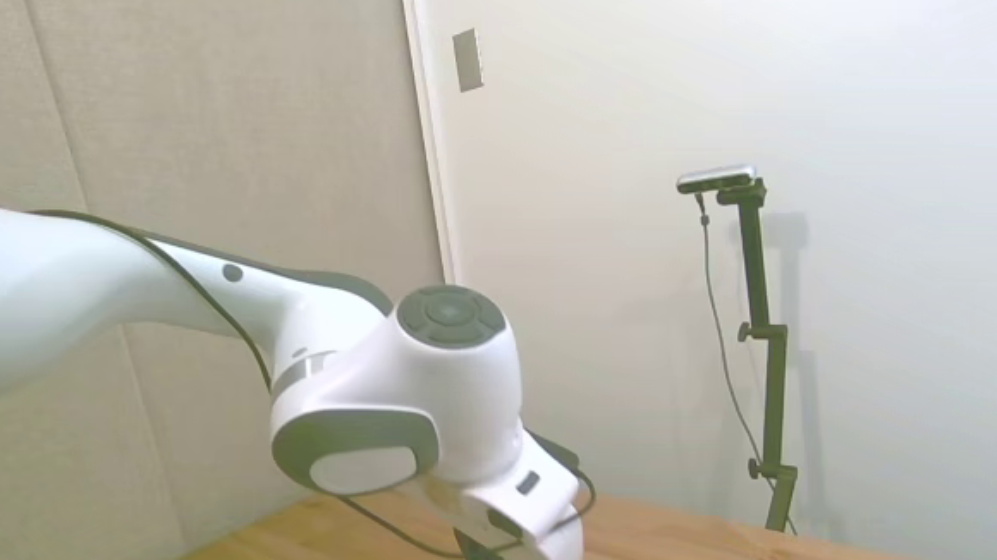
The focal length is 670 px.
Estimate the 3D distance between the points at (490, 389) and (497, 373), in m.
0.011
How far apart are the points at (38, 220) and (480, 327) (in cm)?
25.7
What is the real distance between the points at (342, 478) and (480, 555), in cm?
22.7
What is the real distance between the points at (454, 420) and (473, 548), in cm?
22.5
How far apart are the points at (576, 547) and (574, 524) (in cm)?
2.3
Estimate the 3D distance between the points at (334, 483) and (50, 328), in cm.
18.6
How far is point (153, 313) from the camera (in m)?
0.461
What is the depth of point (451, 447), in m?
0.476
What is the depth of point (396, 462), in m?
0.448
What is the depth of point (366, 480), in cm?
45.6
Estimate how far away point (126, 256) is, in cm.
41.5
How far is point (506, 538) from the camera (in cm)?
56.3
